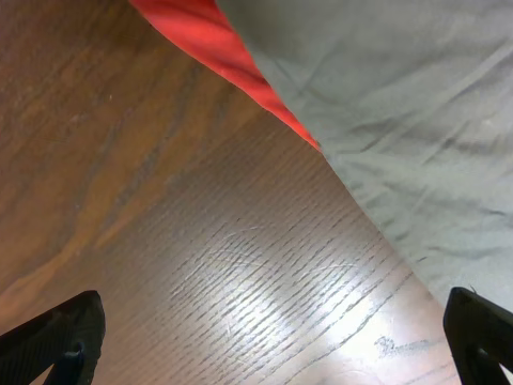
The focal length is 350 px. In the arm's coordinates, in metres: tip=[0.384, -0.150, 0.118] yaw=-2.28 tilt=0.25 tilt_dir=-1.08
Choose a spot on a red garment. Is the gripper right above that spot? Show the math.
Red garment: at (190, 20)
Spot straight below the gripper: (253, 207)
Error right in the image ≈ -0.033 m
Error up in the image ≈ 0.106 m
Image right, in the arm's axes = (cos(yaw), sin(yaw)) = (cos(-2.28), sin(-2.28)) = (-0.651, -0.759)
Image up, in the arm's axes = (-sin(yaw), cos(yaw)) = (0.759, -0.651)
Move = error right × image right + error up × image up = -0.033 × (-0.651, -0.759) + 0.106 × (0.759, -0.651) = (0.102, -0.044) m
New position = tip + move = (0.384, -0.150) + (0.102, -0.044) = (0.486, -0.194) m
Length of the move = √(0.102² + (-0.044)²) = 0.111 m
Lined up (within 0.02 m)? 0.111 ≥ 0.02, so no
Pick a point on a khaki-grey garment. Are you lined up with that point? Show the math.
Khaki-grey garment: at (449, 94)
Spot straight below the gripper: (253, 207)
Error right in the image ≈ 0.109 m
Error up in the image ≈ 0.070 m
Image right, in the arm's axes = (cos(yaw), sin(yaw)) = (cos(-2.28), sin(-2.28)) = (-0.651, -0.759)
Image up, in the arm's axes = (-sin(yaw), cos(yaw)) = (0.759, -0.651)
Move = error right × image right + error up × image up = 0.109 × (-0.651, -0.759) + 0.070 × (0.759, -0.651) = (-0.018, -0.128) m
New position = tip + move = (0.384, -0.150) + (-0.018, -0.128) = (0.366, -0.278) m
Length of the move = √((-0.018)² + (-0.128)²) = 0.129 m
Lined up (within 0.02 m)? 0.129 ≥ 0.02, so no
